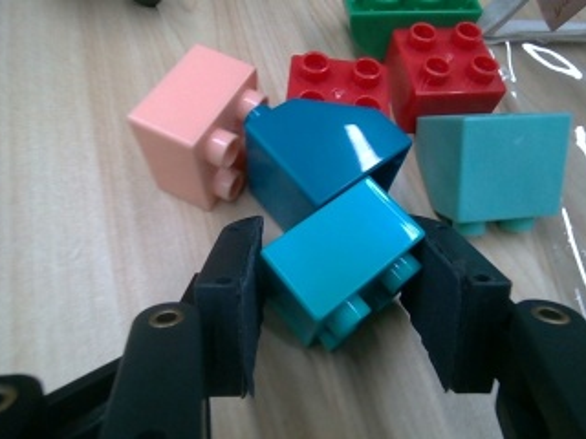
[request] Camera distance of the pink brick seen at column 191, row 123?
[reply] 9.7 centimeters.
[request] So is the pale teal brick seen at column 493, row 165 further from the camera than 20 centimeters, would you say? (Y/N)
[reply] N.
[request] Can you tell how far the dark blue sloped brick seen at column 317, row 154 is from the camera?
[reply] 9.6 centimeters.
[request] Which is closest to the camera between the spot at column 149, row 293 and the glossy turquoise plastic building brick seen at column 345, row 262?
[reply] The glossy turquoise plastic building brick seen at column 345, row 262.
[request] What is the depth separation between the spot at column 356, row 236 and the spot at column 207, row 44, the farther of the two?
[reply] 7.9 centimeters.
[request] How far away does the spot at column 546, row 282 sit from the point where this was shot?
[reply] 11.8 centimeters.
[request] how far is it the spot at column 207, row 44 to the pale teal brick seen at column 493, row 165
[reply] 11.3 centimeters.
